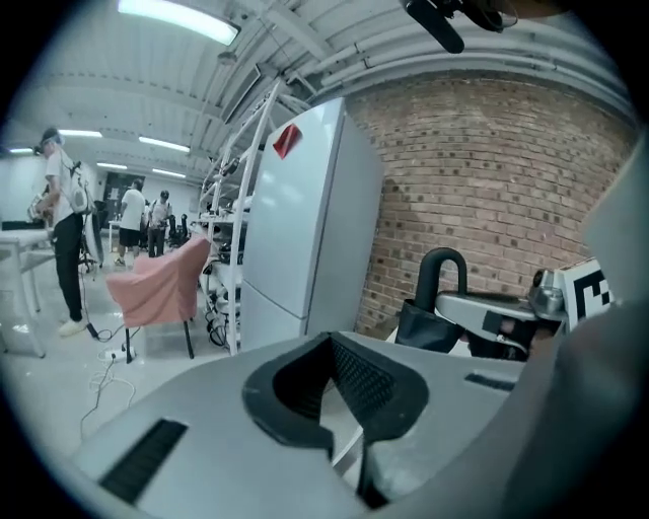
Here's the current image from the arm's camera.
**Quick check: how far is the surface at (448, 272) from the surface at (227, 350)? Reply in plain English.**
They're about 1.622 m apart.

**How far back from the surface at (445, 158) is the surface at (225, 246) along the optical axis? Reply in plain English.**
Looks like 0.597 m.

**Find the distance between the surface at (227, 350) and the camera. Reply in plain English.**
0.992 m from the camera.

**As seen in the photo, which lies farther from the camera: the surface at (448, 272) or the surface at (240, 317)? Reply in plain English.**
The surface at (240, 317) is further.

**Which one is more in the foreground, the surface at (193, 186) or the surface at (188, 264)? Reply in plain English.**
Going with the surface at (188, 264).

